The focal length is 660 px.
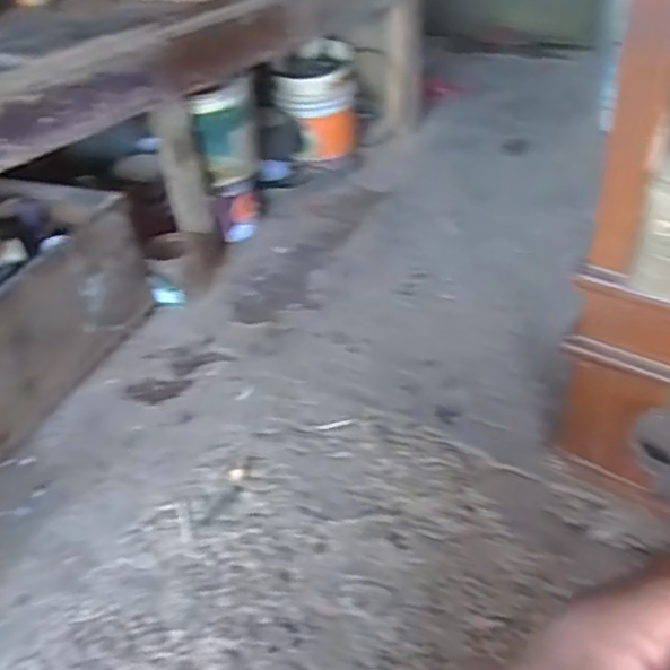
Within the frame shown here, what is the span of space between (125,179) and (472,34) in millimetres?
1588

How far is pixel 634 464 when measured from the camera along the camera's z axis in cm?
77.1

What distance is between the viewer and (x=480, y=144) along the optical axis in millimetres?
1515

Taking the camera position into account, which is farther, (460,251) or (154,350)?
(460,251)

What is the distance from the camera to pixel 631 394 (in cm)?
75.4

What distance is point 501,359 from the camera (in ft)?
3.239

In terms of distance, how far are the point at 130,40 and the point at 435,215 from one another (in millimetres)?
652

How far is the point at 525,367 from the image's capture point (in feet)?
3.181

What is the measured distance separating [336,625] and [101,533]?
0.315 meters

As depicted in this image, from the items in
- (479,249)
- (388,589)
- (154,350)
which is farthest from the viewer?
(479,249)

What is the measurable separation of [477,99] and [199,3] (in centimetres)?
91.1

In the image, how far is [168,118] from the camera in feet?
3.516

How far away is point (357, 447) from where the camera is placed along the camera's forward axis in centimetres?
88.9

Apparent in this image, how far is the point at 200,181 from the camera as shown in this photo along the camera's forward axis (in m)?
1.183

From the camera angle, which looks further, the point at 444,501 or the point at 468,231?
the point at 468,231

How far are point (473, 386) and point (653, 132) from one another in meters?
0.493

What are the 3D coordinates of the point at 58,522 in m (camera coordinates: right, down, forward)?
(-0.342, 0.231, 0.849)

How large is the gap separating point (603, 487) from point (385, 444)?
274 mm

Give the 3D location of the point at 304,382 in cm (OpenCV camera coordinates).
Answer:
(-4.4, 6.9, 99.2)

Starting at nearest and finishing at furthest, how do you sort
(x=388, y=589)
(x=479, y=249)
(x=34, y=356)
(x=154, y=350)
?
(x=388, y=589) < (x=34, y=356) < (x=154, y=350) < (x=479, y=249)

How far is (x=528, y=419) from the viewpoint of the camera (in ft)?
2.972

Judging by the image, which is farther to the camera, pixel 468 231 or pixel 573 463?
pixel 468 231

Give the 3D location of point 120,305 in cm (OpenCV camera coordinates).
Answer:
(-34.4, -4.9, 108.0)
